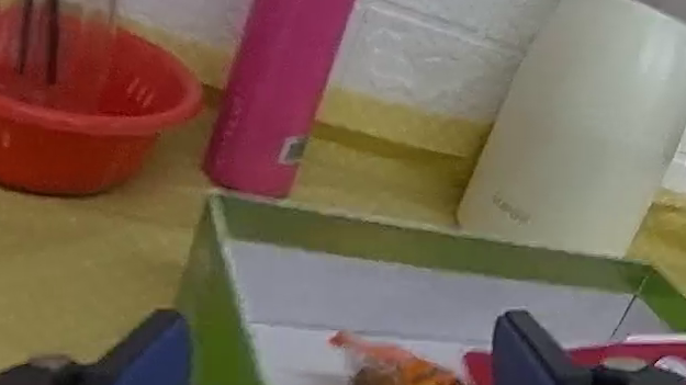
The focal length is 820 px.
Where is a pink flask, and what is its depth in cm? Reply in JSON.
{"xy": [290, 47], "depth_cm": 51.1}
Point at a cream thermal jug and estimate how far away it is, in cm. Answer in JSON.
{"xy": [608, 91], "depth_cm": 53.4}
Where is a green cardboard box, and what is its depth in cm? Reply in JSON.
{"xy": [235, 365], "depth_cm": 28.1}
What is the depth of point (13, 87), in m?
0.439
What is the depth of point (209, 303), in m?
0.325
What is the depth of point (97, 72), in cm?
46.8
